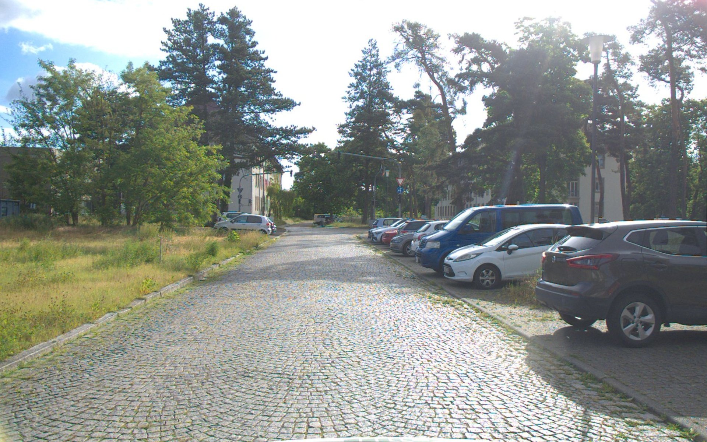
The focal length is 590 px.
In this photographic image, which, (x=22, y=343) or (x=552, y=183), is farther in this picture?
(x=552, y=183)

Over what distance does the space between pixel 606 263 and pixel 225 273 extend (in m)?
11.5

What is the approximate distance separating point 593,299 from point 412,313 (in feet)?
9.72

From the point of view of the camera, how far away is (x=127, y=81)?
36.7 m

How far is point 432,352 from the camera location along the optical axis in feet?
22.6

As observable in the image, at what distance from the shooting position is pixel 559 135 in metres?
41.2

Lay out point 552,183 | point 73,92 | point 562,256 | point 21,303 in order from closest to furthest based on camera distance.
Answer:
point 562,256 → point 21,303 → point 73,92 → point 552,183

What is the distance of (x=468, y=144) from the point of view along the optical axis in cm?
4189

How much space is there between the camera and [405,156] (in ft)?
241

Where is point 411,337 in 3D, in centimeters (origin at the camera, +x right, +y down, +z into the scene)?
(67, 148, 766)

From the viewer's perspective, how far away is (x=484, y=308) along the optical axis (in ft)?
35.6

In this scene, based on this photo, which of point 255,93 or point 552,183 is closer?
point 552,183

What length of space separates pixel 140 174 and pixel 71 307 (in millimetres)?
30246

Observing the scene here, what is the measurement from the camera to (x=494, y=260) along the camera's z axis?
46.2 feet

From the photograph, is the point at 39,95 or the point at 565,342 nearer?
the point at 565,342

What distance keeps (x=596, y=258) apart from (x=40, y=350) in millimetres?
6840

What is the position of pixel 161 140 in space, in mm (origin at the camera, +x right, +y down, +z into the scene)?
(-13102, -4864, 39368)

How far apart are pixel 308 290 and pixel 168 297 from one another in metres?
2.80

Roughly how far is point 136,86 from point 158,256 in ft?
77.9

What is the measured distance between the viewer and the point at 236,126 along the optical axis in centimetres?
5561

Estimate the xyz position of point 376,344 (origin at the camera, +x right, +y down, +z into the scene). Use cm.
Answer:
(22, 149, 736)

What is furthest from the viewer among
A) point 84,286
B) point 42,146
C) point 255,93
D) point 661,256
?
point 255,93

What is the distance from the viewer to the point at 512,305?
11.6 meters
